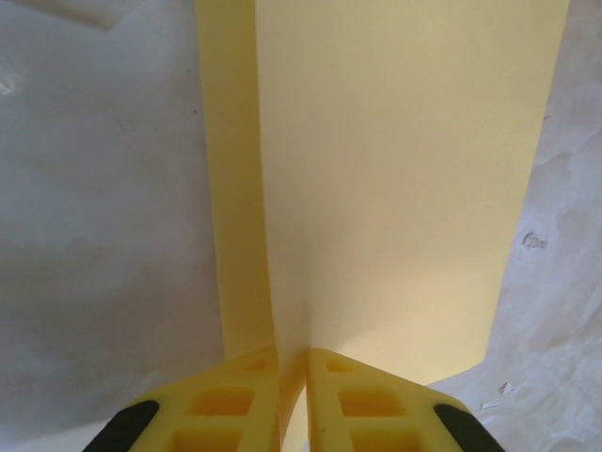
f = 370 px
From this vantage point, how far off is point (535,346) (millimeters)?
156 millimeters.
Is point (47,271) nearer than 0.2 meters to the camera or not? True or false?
True.
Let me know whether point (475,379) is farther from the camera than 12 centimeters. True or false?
True.
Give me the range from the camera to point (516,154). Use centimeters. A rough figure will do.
11 centimeters.
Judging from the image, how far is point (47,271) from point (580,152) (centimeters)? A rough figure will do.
15 centimeters.
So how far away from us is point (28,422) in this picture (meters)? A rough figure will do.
0.08 meters.
